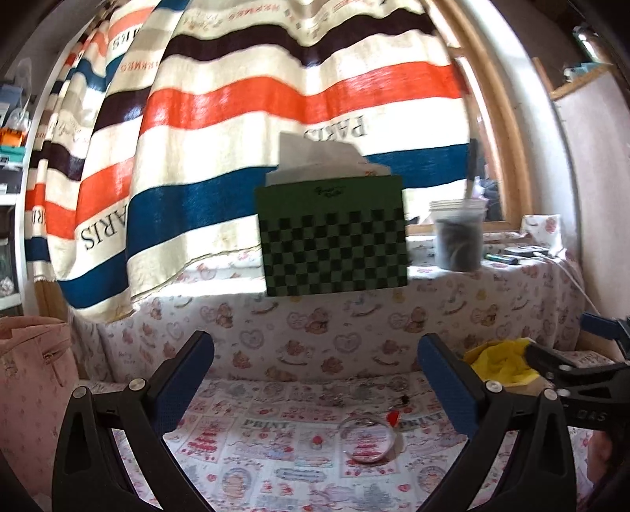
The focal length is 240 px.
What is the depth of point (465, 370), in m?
0.069
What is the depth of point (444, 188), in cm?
33.6
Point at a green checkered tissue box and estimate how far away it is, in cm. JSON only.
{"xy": [333, 242], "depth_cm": 27.2}
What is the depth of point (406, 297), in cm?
29.8
